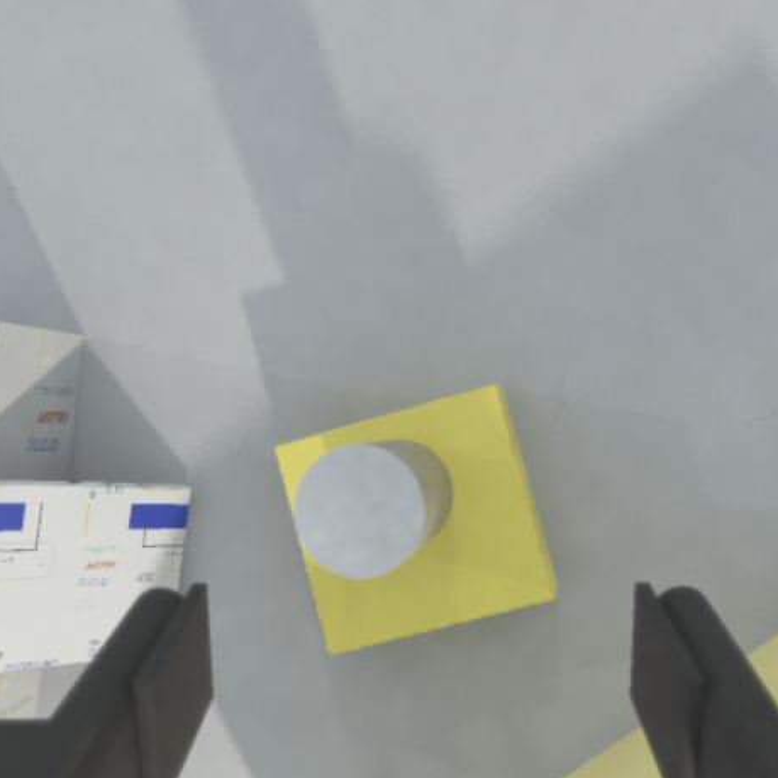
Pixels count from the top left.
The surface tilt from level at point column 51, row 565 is 57 degrees.
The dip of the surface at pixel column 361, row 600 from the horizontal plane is 0 degrees.
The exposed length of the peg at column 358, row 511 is 2.0 inches.
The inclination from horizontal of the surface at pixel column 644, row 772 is 90 degrees.
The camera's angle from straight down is 11 degrees.
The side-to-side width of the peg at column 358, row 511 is 1.2 inches.
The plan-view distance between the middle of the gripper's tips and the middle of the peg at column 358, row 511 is 1.1 inches.
